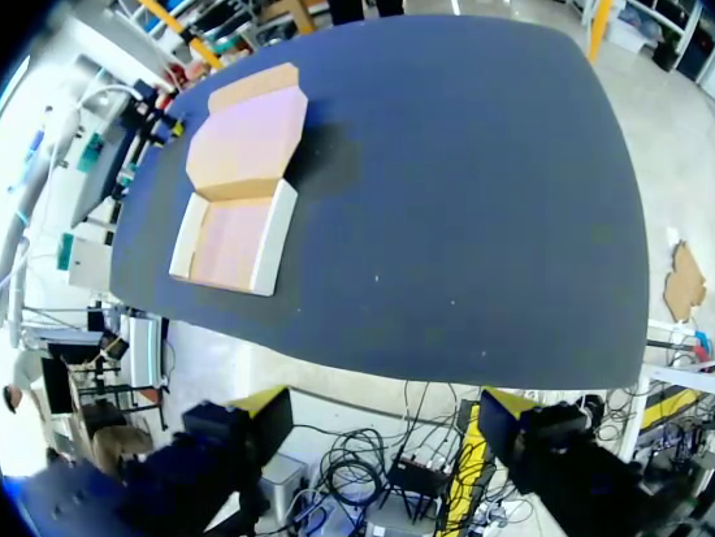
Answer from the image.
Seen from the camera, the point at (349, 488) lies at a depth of thirty-two inches.
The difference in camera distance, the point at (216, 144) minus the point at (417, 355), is four inches.
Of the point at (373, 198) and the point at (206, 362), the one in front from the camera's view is the point at (373, 198).
